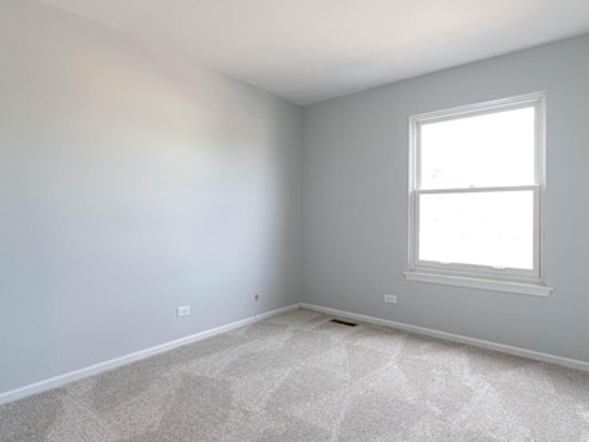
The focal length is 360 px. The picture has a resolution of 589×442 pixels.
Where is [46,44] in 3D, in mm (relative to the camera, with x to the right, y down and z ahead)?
(-1764, -1242, 2330)

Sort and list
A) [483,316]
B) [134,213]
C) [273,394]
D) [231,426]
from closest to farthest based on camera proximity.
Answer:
[231,426], [273,394], [134,213], [483,316]

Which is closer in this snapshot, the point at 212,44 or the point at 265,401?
the point at 265,401

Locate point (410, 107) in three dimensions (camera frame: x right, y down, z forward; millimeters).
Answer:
(1205, -1216, 4021)

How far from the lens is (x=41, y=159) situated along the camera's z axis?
2.30m

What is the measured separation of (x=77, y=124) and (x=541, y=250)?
3.99m

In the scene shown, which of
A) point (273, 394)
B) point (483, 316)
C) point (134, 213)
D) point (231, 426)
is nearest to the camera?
point (231, 426)

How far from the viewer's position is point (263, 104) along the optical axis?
429 centimetres

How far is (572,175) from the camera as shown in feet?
10.6

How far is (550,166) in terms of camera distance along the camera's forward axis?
3.32 m

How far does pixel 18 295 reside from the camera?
85.9 inches

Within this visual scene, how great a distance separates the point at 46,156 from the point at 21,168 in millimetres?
182

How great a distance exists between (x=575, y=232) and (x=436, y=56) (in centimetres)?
192

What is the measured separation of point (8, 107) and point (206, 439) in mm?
2409

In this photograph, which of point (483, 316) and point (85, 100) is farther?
point (483, 316)

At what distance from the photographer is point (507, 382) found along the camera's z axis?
112 inches

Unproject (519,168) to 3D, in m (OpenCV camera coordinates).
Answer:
(2.03, -0.48, 3.55)

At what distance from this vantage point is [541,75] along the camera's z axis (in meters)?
3.35

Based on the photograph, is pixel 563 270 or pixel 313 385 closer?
pixel 313 385

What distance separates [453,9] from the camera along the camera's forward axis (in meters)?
2.73

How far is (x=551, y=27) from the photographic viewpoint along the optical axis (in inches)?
120

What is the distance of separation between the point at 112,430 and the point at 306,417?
1141mm

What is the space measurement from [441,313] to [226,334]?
2.22 meters
